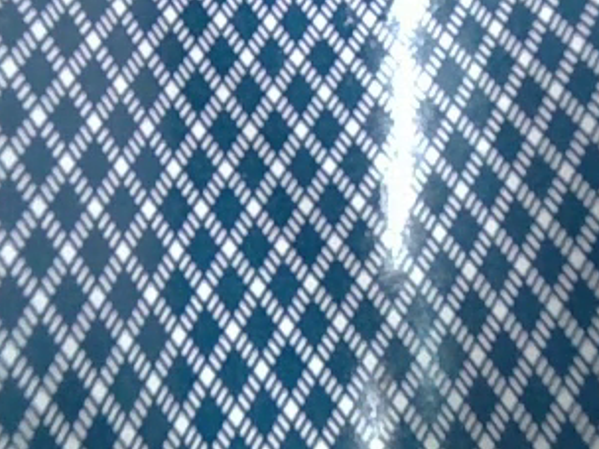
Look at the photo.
Estimate the camera's range to the spot at pixel (x=448, y=79). Answer in m. Reply in plain English. Answer: From where the picture was taken, the spot at pixel (x=448, y=79) is about 0.059m away.
Find the distance between the spot at pixel (x=503, y=44) and the camera. Answer in m. Reply in plain English. Answer: The spot at pixel (x=503, y=44) is at a depth of 0.058m.
Would you say the spot at pixel (x=259, y=115) sits under 0.1m away from the camera? Answer: yes
What's the spatial distance between the spot at pixel (x=164, y=402) and the spot at pixel (x=467, y=83) (m)? Reply in plain English. Answer: Measured point to point, the spot at pixel (x=164, y=402) and the spot at pixel (x=467, y=83) are 0.033m apart.
distance from camera to the spot at pixel (x=529, y=211) (m)? Reply in plain English. Answer: The picture puts the spot at pixel (x=529, y=211) at a depth of 0.056m.
How far does the camera sit from the spot at pixel (x=400, y=440) (m)? Reply in plain English. Answer: The picture puts the spot at pixel (x=400, y=440) at a depth of 0.057m.
How far from the camera would you say the spot at pixel (x=467, y=83) is (m)? Reply in plain English. Answer: The spot at pixel (x=467, y=83) has a depth from the camera of 0.059m.
How far does the spot at pixel (x=164, y=402) lie from the point of view of this shot (m)? Reply in plain English. Answer: In camera coordinates, the spot at pixel (x=164, y=402) has a depth of 0.056m.
